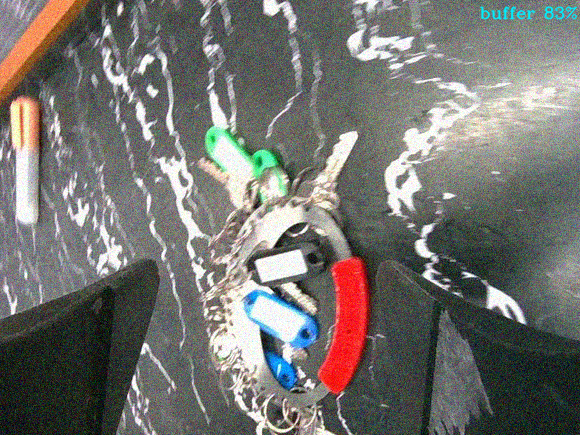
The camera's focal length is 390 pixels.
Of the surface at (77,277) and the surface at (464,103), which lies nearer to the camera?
surface at (464,103)
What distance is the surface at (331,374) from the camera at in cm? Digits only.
22.2
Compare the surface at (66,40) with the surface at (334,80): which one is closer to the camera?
surface at (334,80)
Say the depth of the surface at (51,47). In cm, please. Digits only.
32.5
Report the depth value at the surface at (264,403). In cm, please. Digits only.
26.0
